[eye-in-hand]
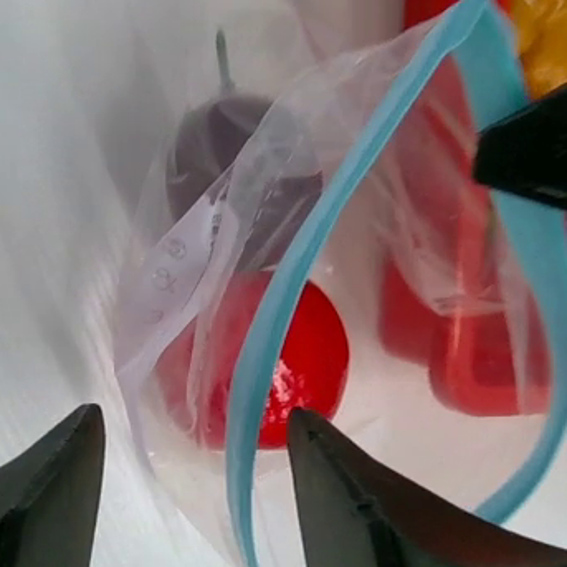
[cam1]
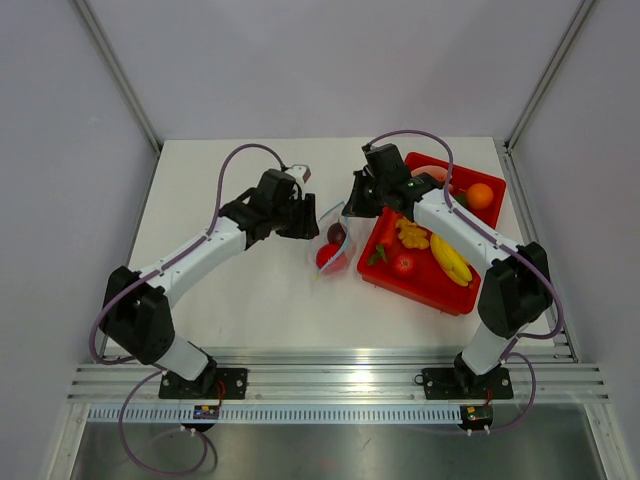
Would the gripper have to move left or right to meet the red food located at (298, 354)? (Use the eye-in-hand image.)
Right.
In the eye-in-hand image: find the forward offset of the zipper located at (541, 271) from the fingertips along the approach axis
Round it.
3 centimetres.
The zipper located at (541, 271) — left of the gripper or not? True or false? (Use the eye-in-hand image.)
False.
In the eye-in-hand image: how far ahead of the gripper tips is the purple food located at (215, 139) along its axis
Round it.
18 centimetres.
